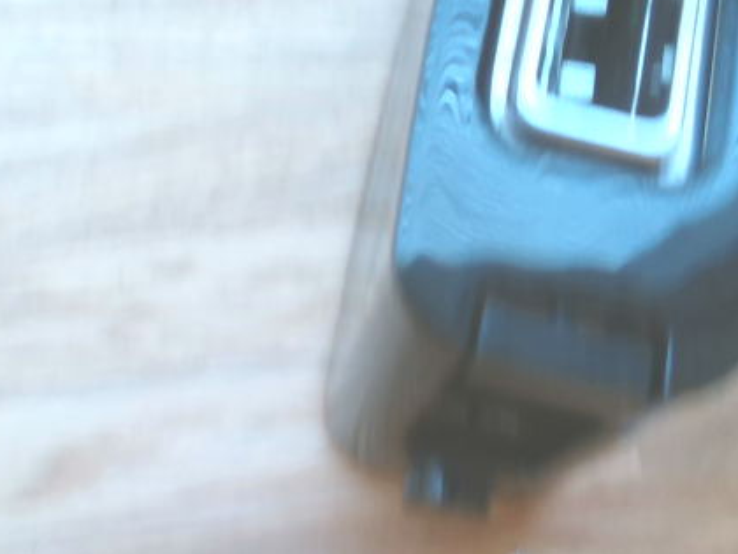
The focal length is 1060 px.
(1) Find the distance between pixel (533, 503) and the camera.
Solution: Approx. 32.9 centimetres
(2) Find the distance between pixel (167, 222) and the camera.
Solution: Approx. 34.8 centimetres
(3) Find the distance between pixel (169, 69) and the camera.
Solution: Approx. 36.4 centimetres
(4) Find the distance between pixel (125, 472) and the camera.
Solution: Approx. 31.9 centimetres
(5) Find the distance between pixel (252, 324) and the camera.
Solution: Approx. 34.3 centimetres
